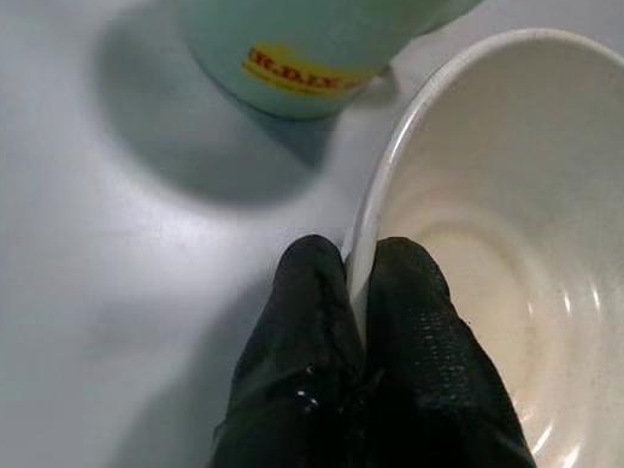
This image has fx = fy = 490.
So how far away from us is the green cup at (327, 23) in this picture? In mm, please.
143mm
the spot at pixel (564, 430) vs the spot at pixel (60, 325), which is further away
the spot at pixel (564, 430)
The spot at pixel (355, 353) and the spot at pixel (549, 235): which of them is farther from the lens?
the spot at pixel (549, 235)
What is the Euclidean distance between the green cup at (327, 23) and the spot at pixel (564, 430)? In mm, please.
151mm
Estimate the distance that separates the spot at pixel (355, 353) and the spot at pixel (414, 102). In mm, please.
56mm
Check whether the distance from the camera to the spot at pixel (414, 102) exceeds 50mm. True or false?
true
